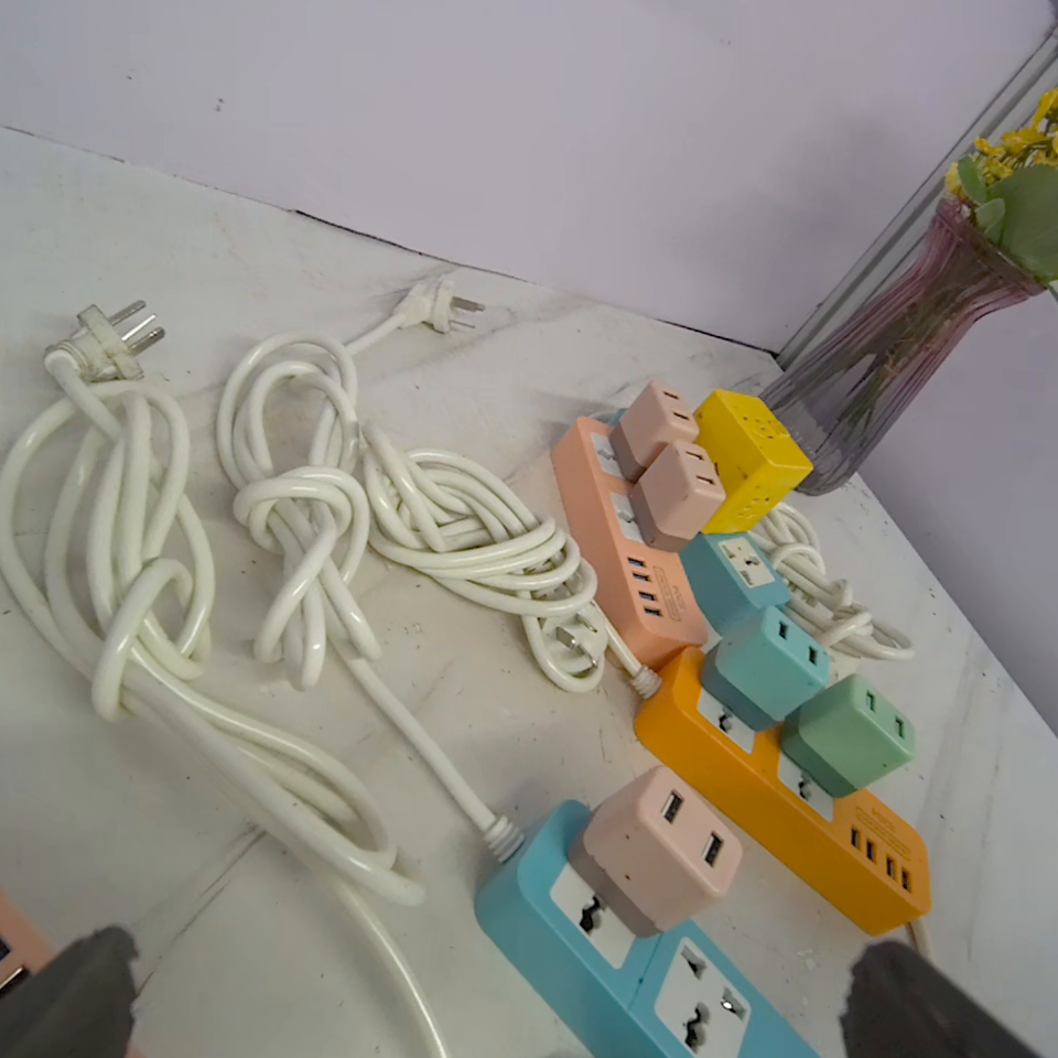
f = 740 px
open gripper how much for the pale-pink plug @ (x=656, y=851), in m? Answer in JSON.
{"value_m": 0.050}

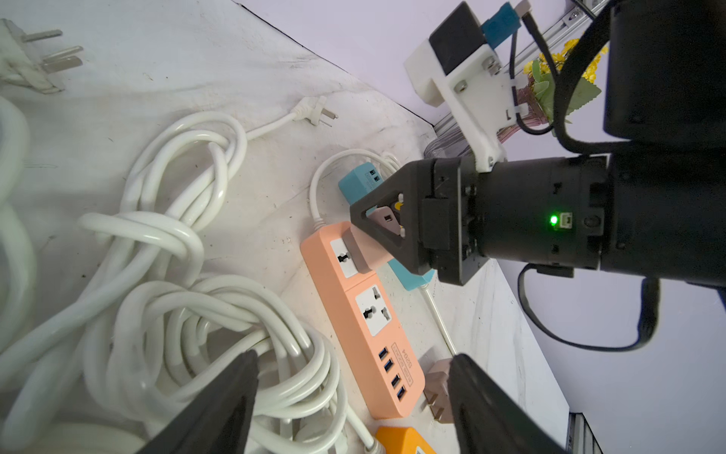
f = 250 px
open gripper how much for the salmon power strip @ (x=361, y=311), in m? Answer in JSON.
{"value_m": 0.056}

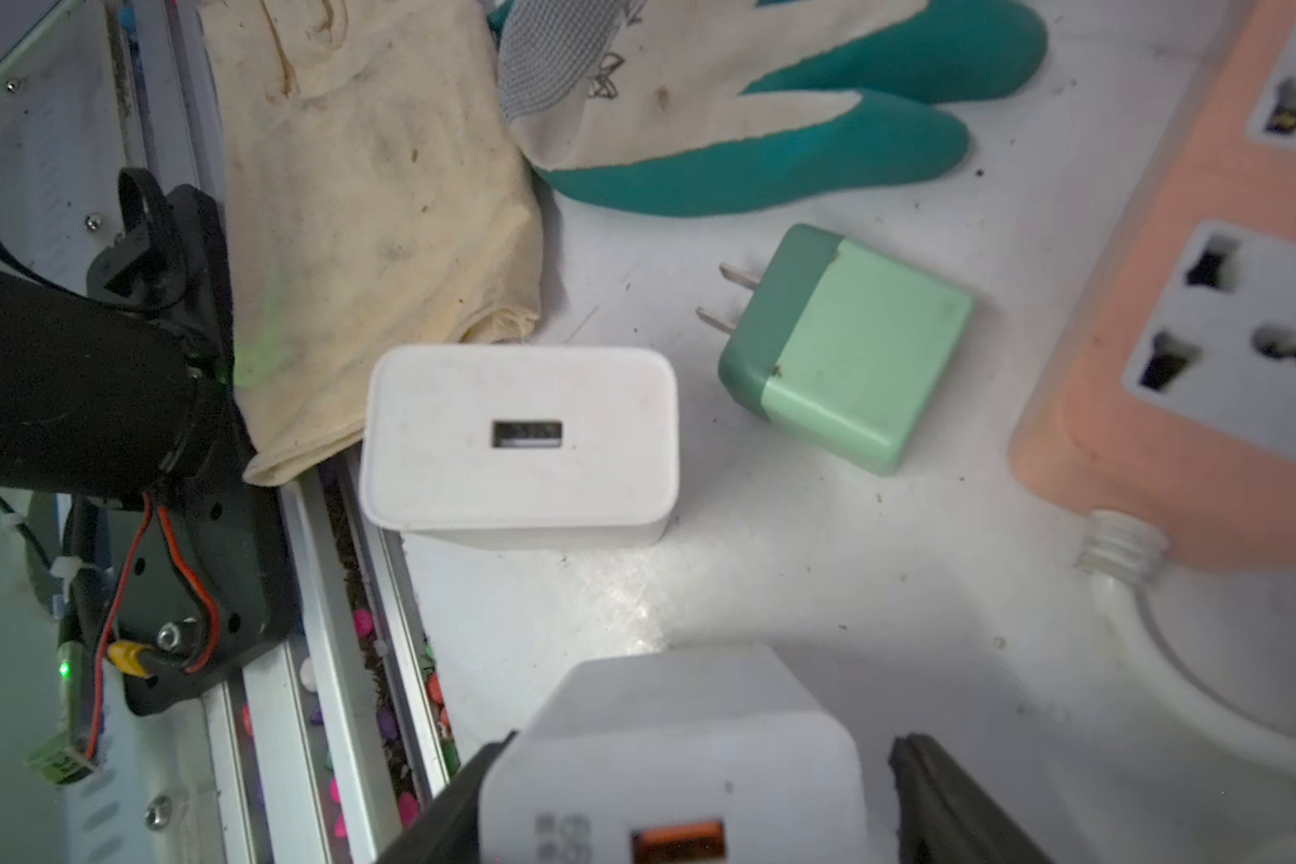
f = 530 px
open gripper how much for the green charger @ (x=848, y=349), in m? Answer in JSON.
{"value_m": 0.044}

